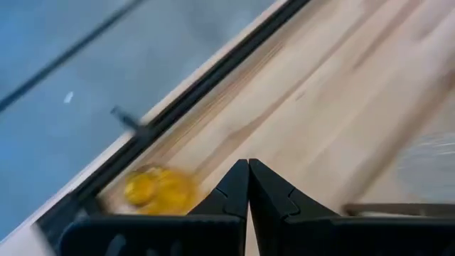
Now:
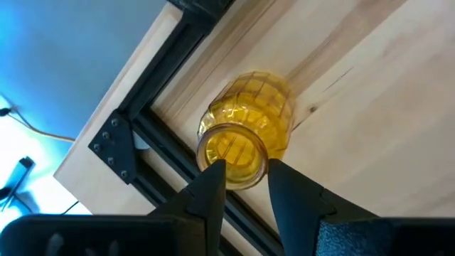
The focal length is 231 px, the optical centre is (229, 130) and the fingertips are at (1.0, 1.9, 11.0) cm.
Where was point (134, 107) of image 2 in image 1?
[85, 191]
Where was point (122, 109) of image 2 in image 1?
[76, 192]
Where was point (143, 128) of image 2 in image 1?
[87, 209]
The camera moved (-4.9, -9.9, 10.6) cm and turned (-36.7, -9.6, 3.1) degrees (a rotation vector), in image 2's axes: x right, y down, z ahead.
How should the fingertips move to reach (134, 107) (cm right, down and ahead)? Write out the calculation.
In image 1: (85, 191)
Lens distortion: small
With the camera's turn undone = (85, 191) rotated by (36.7, 9.6, -3.1) degrees = (131, 45)
Parallax in y = 45 − 107 = -62 px
Pixels from centre = 45 − 130 = -85 px
Depth = (focal length × move down − pixels from centre × move ahead) ÷ parallax = (231 × (-9.9) − (-85) × 10.6) ÷ (-62) = (-2286.9 − (-901)) ÷ (-62) = -1385.9 ÷ (-62) = 22.4 cm
Right of the camera = (x − centre x) × depth ÷ focal length = (134 − 229) × 22.4 ÷ 231 = -9.2 cm
Down from the camera = (y − centre y) × depth ÷ focal length = (107 − 130) × 22.4 ÷ 231 = -2.2 cm
Offset = (right, down, depth) − fingertips = (-9.2, -2.2, 22.4) − (1.0, 1.9, 11.0) = (-10.2, -4.1, 11.4) cm
Would closing now pinch that exact spot? no
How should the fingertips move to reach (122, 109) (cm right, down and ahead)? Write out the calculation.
In image 1: (76, 192)
Lens distortion: small
With the camera's turn undone = (76, 192) rotated by (36.7, 9.6, -3.1) degrees = (123, 46)
Parallax in y = 46 − 109 = -63 px
Pixels from centre = 46 − 130 = -84 px
Depth = (focal length × move down − pixels from centre × move ahead) ÷ parallax = (231 × (-9.9) − (-84) × 10.6) ÷ (-63) = (-2286.9 − (-890.4)) ÷ (-63) = -1396.5 ÷ (-63) = 22.2 cm
Right of the camera = (x − centre x) × depth ÷ focal length = (122 − 229) × 22.2 ÷ 231 = -10.3 cm
Down from the camera = (y − centre y) × depth ÷ focal length = (109 − 130) × 22.2 ÷ 231 = -2.0 cm
Offset = (right, down, depth) − fingertips = (-10.3, -2.0, 22.2) − (1.0, 1.9, 11.0) = (-11.3, -3.9, 11.2) cm
Would closing now pinch that exact spot? no
